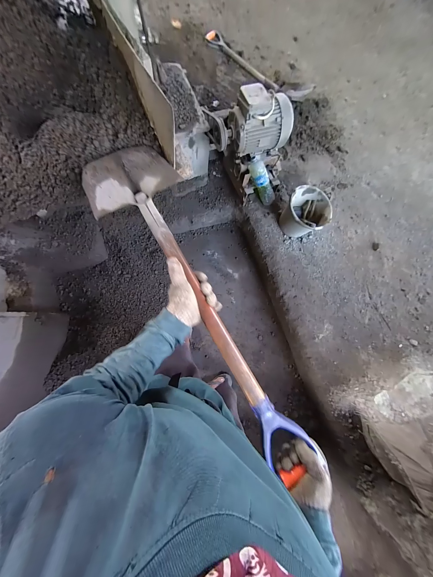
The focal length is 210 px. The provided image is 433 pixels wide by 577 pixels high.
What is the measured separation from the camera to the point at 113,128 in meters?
0.527

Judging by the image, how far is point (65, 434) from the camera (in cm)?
15.1

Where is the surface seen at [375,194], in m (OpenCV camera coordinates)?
(1.066, -0.633, 1.384)

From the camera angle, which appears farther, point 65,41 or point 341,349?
point 341,349

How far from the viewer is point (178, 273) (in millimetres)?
443

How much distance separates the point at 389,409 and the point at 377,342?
0.348m

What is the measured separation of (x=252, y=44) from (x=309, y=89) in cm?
56.9

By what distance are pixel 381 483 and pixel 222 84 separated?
2.525 m

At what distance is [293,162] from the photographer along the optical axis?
1.425 metres

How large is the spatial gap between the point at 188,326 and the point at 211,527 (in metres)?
0.317

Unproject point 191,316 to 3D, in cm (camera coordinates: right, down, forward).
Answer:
(-5.3, 5.9, 43.9)

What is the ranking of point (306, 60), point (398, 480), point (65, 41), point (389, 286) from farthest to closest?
point (306, 60)
point (389, 286)
point (398, 480)
point (65, 41)

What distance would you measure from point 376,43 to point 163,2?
1601mm

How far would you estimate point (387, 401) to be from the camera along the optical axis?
3.271 feet

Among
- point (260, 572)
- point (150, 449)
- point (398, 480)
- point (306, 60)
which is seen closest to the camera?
point (260, 572)

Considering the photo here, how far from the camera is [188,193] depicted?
1.297 metres

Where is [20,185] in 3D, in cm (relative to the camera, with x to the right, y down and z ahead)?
(-48.3, -25.3, 50.9)

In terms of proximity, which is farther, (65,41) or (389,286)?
(389,286)

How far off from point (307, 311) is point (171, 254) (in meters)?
0.949

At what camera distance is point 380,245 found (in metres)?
1.324

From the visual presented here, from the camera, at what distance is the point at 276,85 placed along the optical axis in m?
1.457

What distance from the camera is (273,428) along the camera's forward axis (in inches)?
16.60

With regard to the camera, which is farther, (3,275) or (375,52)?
(375,52)
